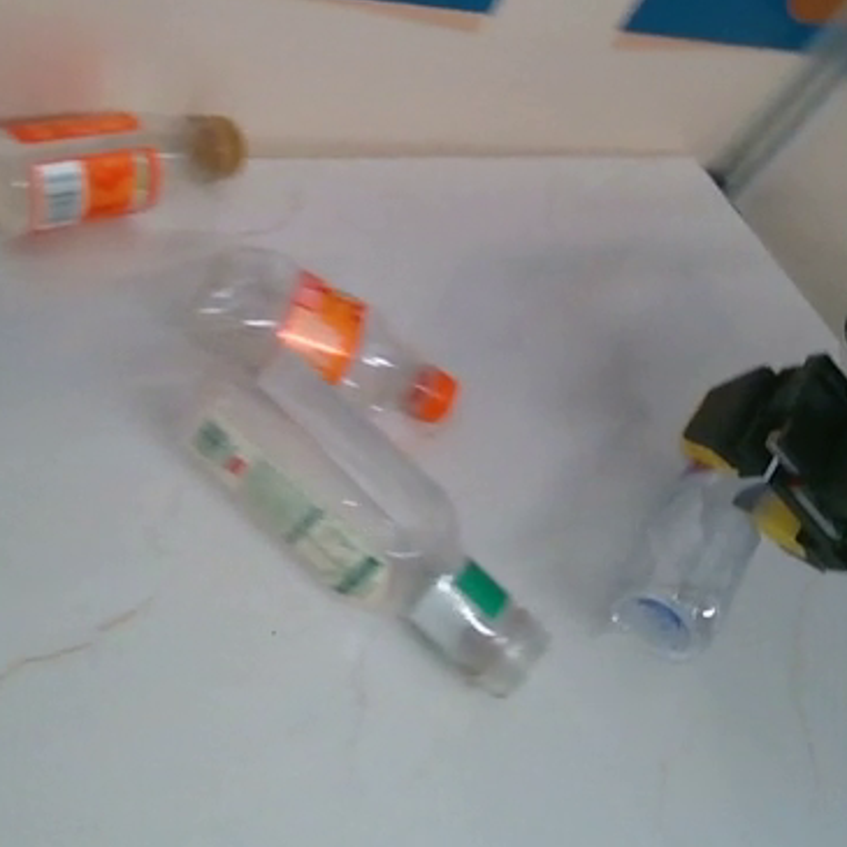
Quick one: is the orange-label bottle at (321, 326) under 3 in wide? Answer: yep
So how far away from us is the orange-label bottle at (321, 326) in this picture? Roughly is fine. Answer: 48 cm
